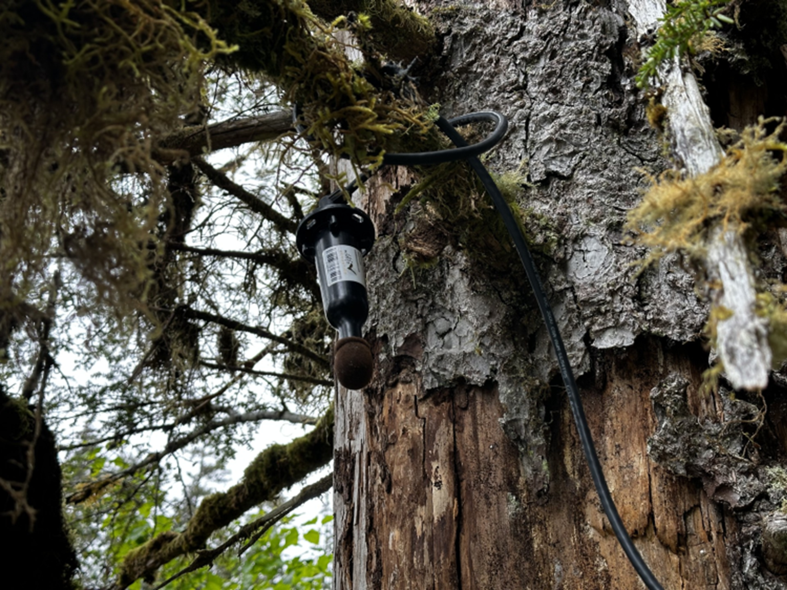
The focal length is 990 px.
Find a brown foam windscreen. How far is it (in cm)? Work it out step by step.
Position in the image: (353, 363)
Edges: (350, 336), (356, 388)
Size in pixels = √((356 − 350)² + (388 − 336)²) = 52 px
Physical size ≈ 3.2 cm
Distance from the camera = focal length × physical size ÷ size in pixels = 990 × 3.2 ÷ 52 = 60.9 cm
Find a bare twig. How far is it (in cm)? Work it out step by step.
Position in the image: (256, 331)
Edges: (180, 307), (328, 363)
Size in pixels = √((328 − 180)² + (363 − 307)²) = 158 px
Physical size ≈ 16.6 cm
Distance from the camera = focal length × physical size ÷ size in pixels = 990 × 16.6 ÷ 158 = 104.0 cm
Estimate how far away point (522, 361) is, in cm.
66.4
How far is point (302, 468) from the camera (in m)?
1.054
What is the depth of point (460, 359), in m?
0.679
